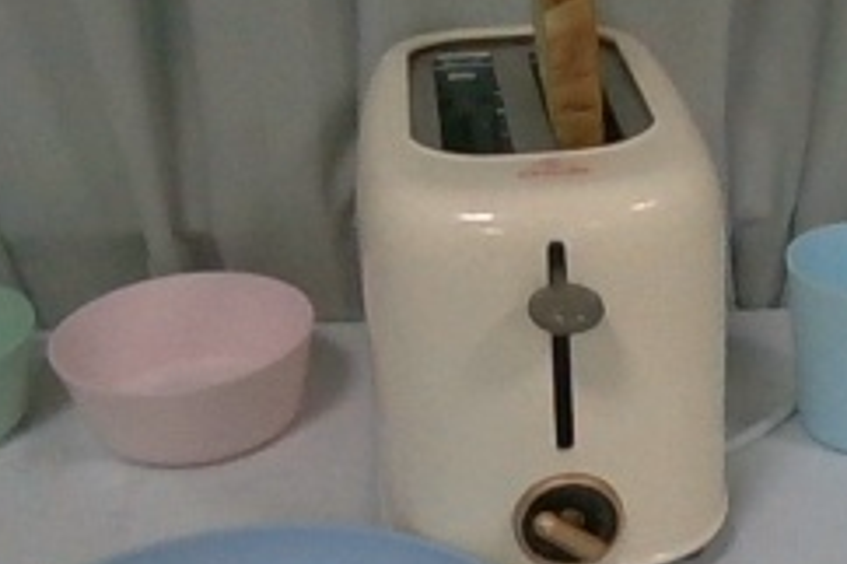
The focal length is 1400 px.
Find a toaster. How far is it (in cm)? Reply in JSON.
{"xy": [547, 296], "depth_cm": 45.0}
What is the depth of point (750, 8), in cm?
63.2
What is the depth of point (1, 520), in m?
0.58
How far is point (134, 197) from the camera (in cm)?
67.4
